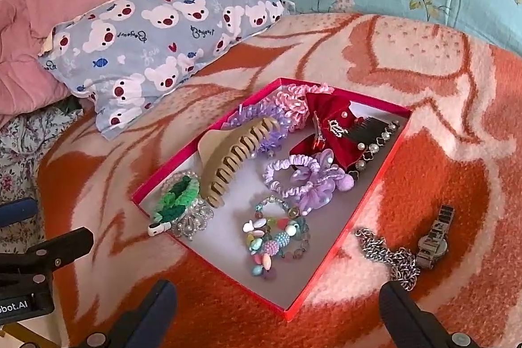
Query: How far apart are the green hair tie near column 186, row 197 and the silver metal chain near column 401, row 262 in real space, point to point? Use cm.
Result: 21.0 cm.
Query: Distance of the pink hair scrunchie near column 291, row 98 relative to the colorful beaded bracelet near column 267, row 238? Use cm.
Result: 20.1 cm.
